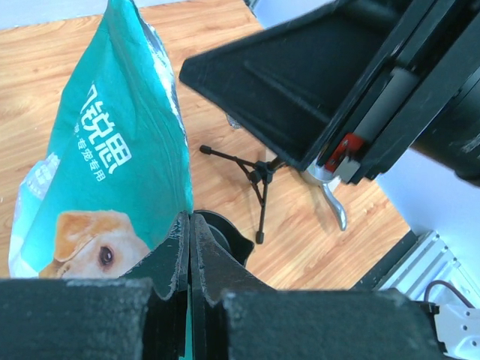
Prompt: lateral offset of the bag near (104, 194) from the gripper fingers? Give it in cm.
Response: left by 4.9 centimeters

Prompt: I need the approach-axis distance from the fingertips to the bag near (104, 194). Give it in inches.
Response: 1.2 inches

